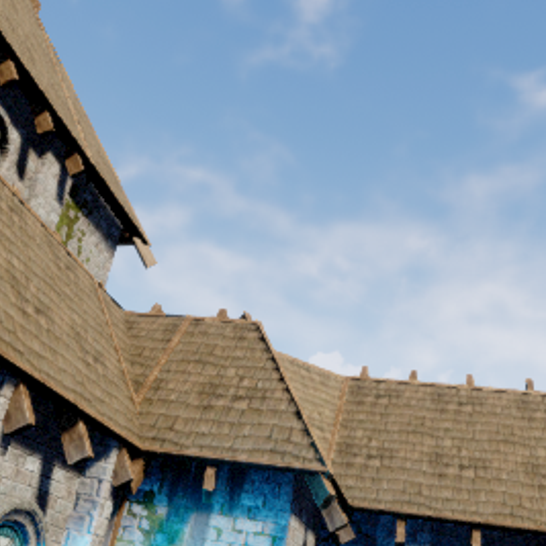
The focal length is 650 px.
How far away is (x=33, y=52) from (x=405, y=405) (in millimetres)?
11174

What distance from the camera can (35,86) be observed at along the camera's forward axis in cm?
1225

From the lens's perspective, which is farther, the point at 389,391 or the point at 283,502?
the point at 389,391

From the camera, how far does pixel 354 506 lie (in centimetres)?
1231

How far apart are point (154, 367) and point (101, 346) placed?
1.51 meters

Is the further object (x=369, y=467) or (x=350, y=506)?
(x=369, y=467)

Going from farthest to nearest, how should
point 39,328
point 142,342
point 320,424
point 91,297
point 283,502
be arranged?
1. point 320,424
2. point 142,342
3. point 91,297
4. point 283,502
5. point 39,328

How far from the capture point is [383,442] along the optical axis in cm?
1375

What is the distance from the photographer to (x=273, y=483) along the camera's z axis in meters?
10.4

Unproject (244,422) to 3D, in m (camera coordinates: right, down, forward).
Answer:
(-0.47, 2.46, 10.95)

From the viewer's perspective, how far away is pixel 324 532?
12759 millimetres

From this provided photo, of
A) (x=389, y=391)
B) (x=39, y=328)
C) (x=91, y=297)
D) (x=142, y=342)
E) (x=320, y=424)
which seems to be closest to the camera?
(x=39, y=328)

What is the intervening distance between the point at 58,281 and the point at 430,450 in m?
8.07

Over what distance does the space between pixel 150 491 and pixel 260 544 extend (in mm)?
2020

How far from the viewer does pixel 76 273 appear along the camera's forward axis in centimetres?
1183

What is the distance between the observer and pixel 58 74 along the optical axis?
1592cm

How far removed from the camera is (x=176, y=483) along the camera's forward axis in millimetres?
10714

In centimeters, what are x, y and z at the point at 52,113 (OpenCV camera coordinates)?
(-436, -316, 1287)

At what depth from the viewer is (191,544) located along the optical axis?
403 inches

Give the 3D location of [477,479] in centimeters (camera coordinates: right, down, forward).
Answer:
(395, 397, 1270)

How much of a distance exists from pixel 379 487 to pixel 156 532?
4.50 m

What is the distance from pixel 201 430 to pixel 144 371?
6.87 ft

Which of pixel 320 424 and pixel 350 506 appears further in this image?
pixel 320 424
